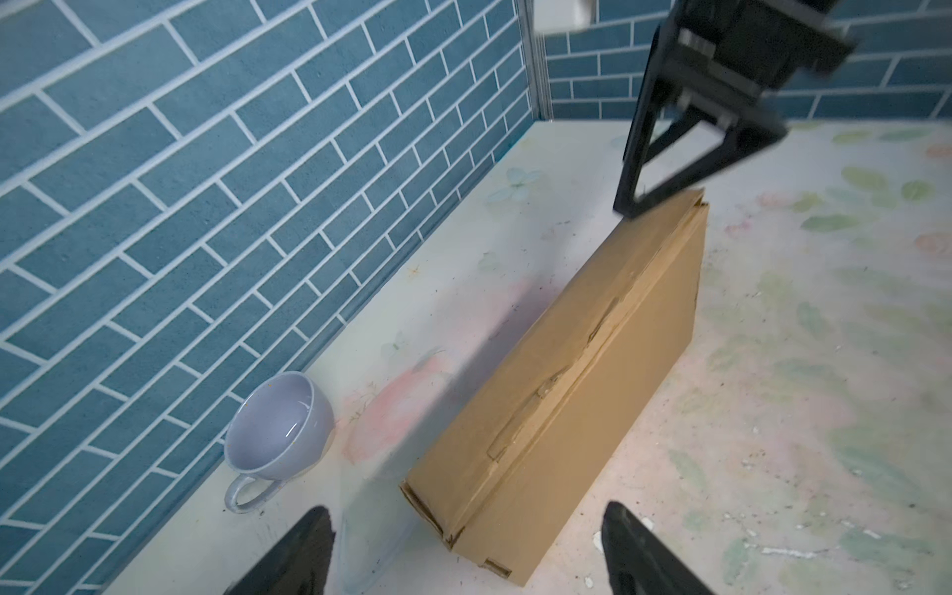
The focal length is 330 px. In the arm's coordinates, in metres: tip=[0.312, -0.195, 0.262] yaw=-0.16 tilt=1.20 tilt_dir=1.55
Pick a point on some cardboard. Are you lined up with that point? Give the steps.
Cardboard: pixel (497, 486)
Spot straight below the gripper: (556, 592)
Offset right in the image ≈ -0.010 m
Offset up in the image ≈ 0.036 m
Image right, in the arm's axes = (cos(yaw), sin(yaw)) = (cos(-0.16), sin(-0.16)) = (0.987, -0.159)
Image up, in the arm's axes = (-sin(yaw), cos(yaw)) = (0.159, 0.987)
Move = offset right · image right + offset up · image up = -0.010 · (0.987, -0.159) + 0.036 · (0.159, 0.987) = (-0.004, 0.037) m
Target = tip + move = (0.312, -0.195) + (-0.004, 0.037) = (0.308, -0.158) m
Distance to move = √((-0.004)² + 0.037²) = 0.037 m
Lined up (within 0.02 m)? 0.037 ≥ 0.02, so no
